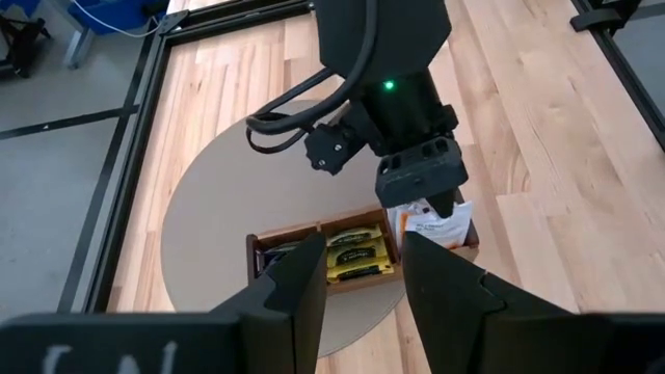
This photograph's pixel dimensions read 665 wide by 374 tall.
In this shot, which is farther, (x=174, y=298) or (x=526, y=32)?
(x=526, y=32)

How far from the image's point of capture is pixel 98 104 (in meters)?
2.083

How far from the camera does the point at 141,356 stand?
0.115 feet

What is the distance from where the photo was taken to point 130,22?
2305 mm

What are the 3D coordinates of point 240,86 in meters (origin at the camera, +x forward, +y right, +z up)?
(0.597, -0.169, 0.184)

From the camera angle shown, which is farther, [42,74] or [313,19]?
[42,74]

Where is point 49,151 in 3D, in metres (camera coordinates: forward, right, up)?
(1.978, -1.701, 0.232)

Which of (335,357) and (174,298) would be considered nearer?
(335,357)

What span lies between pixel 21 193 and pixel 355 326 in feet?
7.608

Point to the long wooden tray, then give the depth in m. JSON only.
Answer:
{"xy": [355, 219], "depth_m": 0.387}

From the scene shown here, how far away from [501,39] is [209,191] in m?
0.505

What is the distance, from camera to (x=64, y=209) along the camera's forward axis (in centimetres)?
173.5

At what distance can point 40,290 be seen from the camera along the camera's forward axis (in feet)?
5.029

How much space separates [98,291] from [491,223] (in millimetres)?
520

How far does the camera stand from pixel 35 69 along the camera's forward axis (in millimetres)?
2426

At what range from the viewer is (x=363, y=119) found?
0.254 metres

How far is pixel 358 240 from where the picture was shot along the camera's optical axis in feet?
1.216

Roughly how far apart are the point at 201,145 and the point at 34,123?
2358mm
